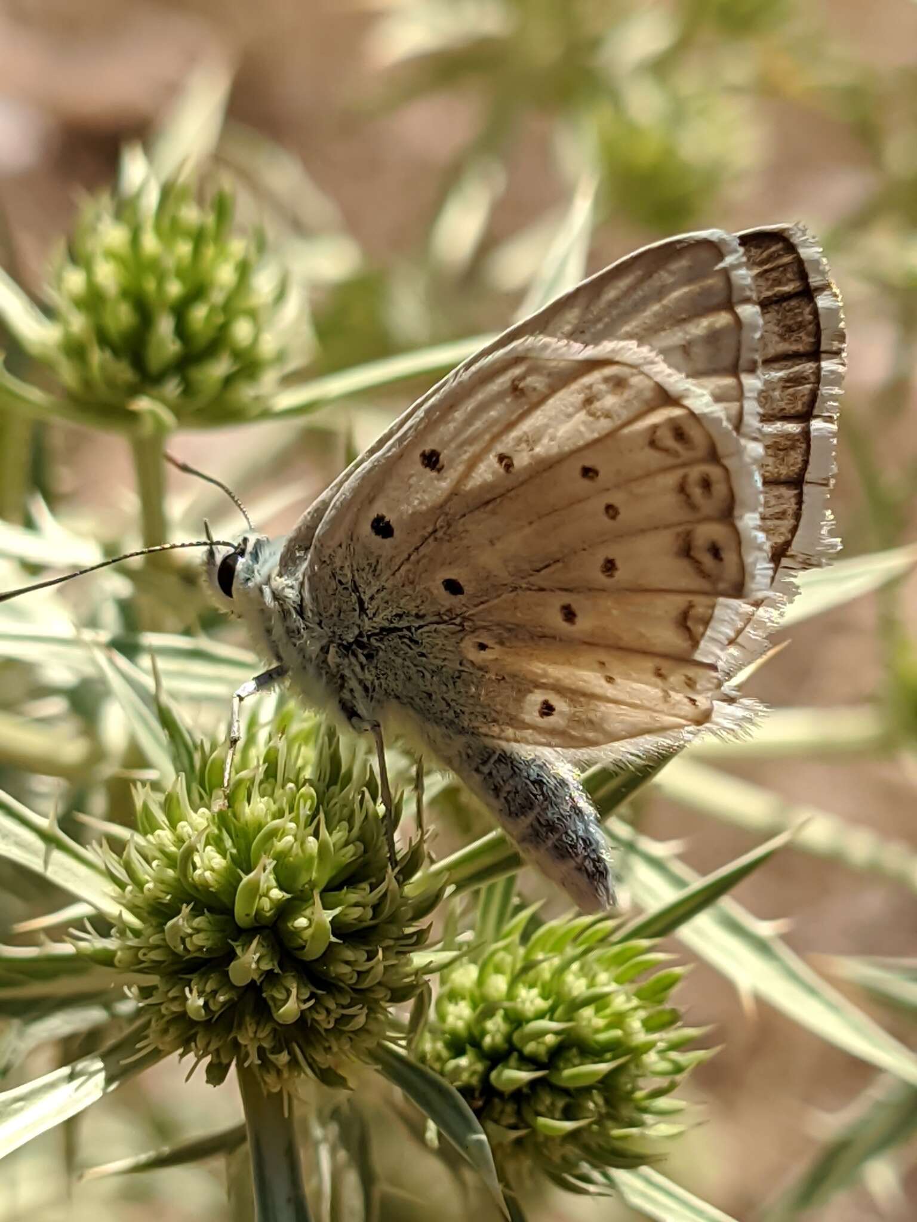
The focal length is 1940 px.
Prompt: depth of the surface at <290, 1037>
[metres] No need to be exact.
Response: I'd estimate 0.05 m.

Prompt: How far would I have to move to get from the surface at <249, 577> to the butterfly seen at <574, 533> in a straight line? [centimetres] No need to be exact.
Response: I get 1 cm.

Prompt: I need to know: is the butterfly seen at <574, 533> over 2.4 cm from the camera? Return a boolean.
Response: true

